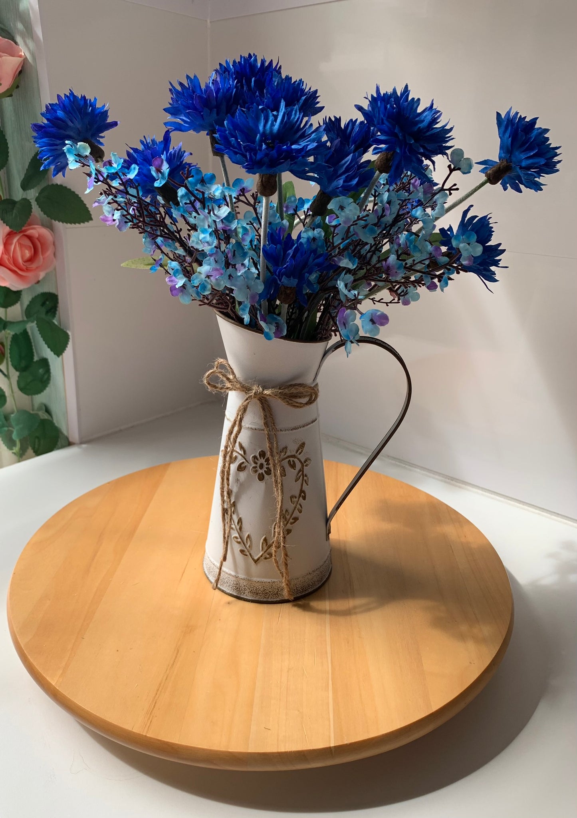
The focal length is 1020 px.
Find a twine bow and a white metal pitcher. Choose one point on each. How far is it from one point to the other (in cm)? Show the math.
Twine bow: pixel (263, 399), depth ≈ 77.7 cm
White metal pitcher: pixel (296, 471), depth ≈ 79.9 cm
Offset across the image ≈ 6.2 cm
Depth offset = 79.9 - 77.7 = 2.2 cm
Straight-line distance = √(offset across the image² + depth offset²) = √(6.2² + 2.2²) = 6.6 cm
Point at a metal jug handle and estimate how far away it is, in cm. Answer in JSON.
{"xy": [387, 435], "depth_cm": 81.8}
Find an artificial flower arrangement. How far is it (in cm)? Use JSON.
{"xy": [285, 230], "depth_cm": 71.6}
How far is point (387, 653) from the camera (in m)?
0.777
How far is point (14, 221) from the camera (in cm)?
110.4
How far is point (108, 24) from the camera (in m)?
1.103
